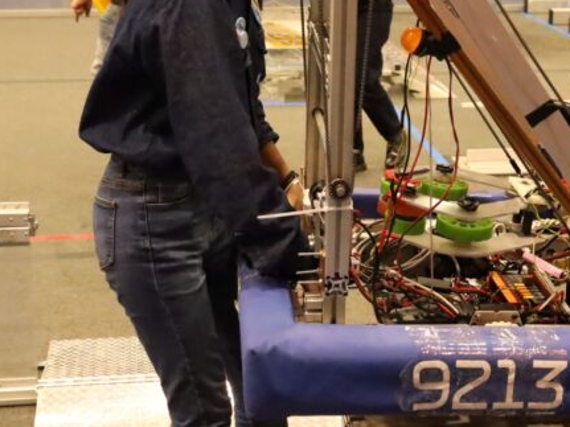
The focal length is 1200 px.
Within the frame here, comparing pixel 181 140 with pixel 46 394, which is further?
pixel 46 394

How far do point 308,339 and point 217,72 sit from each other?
521 mm

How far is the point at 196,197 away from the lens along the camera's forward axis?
2387 mm

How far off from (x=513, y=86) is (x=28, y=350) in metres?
2.49

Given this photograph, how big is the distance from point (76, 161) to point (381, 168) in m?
1.66

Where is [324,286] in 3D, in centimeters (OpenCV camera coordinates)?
(7, 13, 214)

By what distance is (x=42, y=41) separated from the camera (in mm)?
8794

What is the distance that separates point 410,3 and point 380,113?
428 cm

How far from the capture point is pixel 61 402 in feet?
13.0

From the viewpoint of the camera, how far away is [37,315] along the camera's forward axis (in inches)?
181

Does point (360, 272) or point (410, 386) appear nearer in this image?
point (410, 386)

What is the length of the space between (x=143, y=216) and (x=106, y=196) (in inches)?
4.1

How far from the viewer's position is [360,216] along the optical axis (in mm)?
2741

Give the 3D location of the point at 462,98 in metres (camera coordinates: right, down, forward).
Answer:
(1.12, -0.73, 7.51)

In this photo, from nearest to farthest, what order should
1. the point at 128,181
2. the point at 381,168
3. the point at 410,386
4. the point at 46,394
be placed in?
the point at 410,386, the point at 128,181, the point at 46,394, the point at 381,168

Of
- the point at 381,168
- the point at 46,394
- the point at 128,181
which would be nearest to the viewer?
the point at 128,181

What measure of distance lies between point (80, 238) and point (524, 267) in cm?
320

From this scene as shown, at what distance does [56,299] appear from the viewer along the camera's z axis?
4762mm

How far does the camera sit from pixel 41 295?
4.81 meters

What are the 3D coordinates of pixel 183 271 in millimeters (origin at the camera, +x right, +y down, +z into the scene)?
(-203, 115, 2426)

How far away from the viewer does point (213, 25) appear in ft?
7.14

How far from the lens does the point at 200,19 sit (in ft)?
7.10

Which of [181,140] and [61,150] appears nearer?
[181,140]
